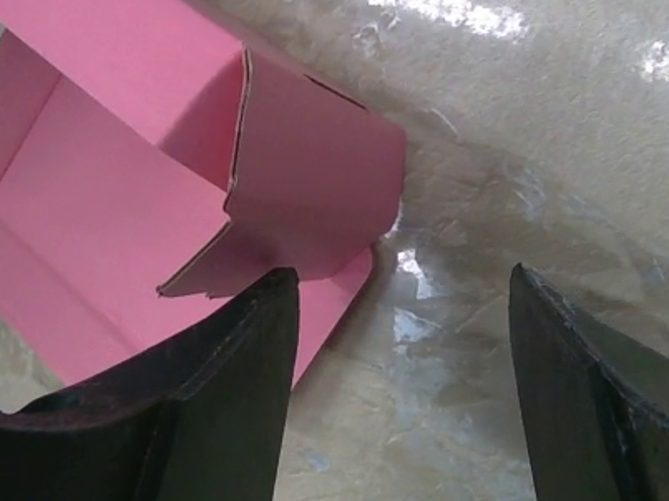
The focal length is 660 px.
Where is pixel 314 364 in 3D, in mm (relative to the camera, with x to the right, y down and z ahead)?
(-5, 34, 202)

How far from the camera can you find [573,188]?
158 millimetres

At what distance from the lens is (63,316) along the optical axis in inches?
9.77

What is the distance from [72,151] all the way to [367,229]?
0.127m

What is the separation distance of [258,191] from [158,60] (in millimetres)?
29

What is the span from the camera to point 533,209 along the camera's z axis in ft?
0.538

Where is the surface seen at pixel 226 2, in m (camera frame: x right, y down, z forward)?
(-0.034, -0.078, 0.205)

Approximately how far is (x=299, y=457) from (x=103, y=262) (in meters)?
0.096

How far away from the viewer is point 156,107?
11.1 cm

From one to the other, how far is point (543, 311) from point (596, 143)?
0.065 metres

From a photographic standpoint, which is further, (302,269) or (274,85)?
(302,269)

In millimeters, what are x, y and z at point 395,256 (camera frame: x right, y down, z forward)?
(18, 1, 185)

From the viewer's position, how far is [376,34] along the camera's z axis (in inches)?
7.11

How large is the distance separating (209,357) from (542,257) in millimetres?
100

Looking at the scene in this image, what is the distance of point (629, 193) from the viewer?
152 millimetres

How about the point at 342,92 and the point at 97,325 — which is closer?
the point at 342,92

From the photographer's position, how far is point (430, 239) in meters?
0.179

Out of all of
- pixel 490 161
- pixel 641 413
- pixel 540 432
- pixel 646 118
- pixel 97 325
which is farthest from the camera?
pixel 97 325

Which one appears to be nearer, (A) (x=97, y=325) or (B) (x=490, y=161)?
(B) (x=490, y=161)

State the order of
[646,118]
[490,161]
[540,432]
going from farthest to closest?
1. [490,161]
2. [646,118]
3. [540,432]

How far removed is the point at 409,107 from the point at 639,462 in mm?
130

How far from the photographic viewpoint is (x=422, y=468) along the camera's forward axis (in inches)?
7.40

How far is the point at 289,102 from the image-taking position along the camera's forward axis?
0.410 ft
